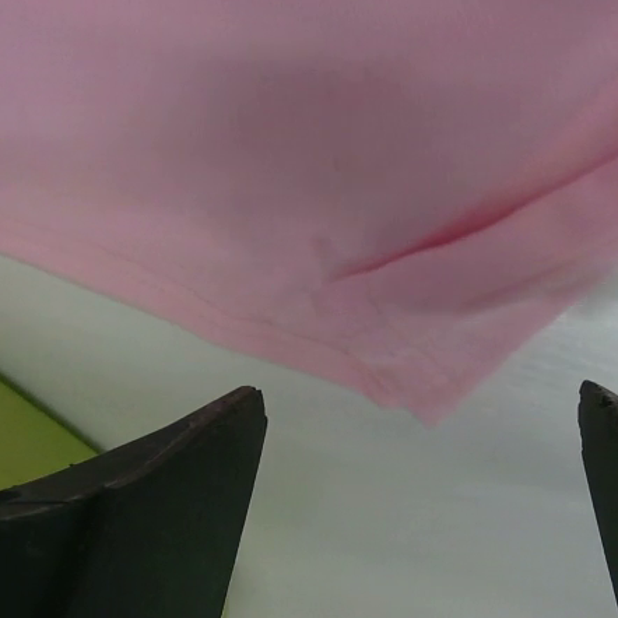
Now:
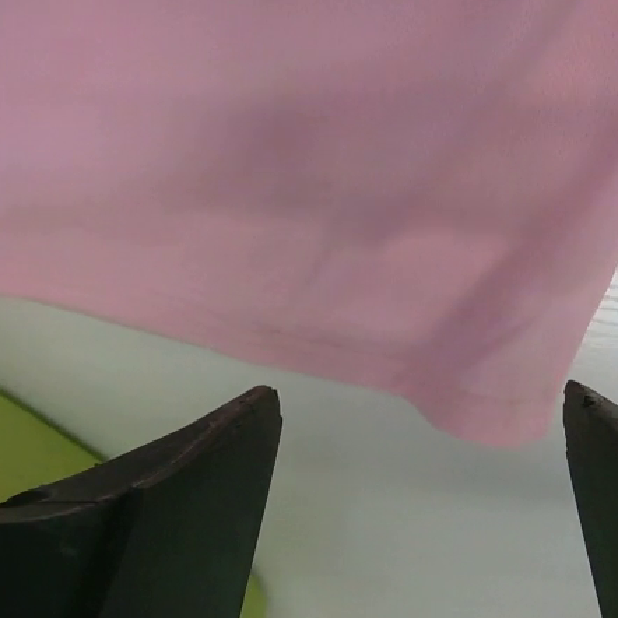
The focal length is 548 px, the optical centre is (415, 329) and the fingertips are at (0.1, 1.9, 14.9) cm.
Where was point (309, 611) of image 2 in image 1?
[277, 581]
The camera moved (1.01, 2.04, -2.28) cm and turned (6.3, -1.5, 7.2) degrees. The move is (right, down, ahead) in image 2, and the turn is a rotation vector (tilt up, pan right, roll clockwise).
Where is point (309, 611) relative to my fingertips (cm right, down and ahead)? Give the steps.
In image 1: (277, 581)
Lens distortion: small
Without the rotation = (277, 581) rotated by (-6.3, 1.5, -7.2) degrees = (322, 672)
Disparity in y = 672 − 611 = 61 px
Pixels from centre = 672 − 329 = 343 px
Depth = (focal length × move down − pixels from centre × move ahead) ÷ disparity = (548 × 2.04 − 343 × (-2.28)) ÷ 61 = (1117.92 − (-782.04)) ÷ 61 = 1899.96 ÷ 61 = 31.1 cm
Right of the camera ≈ -6.1 cm
Down from the camera ≈ 16.2 cm
Offset = (right, down, depth) − fingertips = (-6.1, 16.2, 31.1) − (0.1, 1.9, 14.9) = (-6.2, 14.3, 16.2) cm
Would the fingertips close on that exact spot? no
